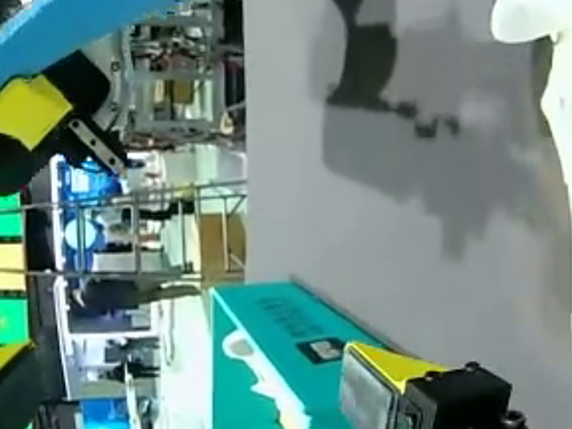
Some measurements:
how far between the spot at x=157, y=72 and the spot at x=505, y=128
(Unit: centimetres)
215
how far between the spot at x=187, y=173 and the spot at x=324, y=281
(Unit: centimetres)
380
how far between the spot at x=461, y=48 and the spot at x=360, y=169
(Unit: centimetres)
21
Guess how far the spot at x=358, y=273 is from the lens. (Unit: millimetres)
520
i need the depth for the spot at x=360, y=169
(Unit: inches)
20
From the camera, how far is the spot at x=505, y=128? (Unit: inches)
12
